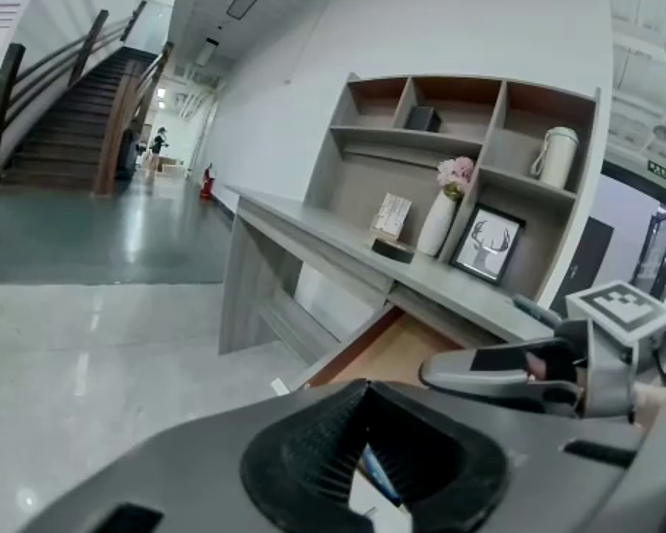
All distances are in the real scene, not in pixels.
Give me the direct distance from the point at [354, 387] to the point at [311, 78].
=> Around 1.792 metres.
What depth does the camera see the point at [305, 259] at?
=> That's 0.459 metres.
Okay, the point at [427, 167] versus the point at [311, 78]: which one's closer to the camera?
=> It's the point at [427, 167].
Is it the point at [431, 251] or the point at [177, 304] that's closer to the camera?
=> the point at [431, 251]
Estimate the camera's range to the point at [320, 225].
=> Roughly 0.439 metres.
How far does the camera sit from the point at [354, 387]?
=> About 0.093 metres from the camera.
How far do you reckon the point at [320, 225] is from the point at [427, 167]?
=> Straight line: 0.487 metres.
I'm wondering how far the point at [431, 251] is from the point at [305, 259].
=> Estimated: 0.374 metres.
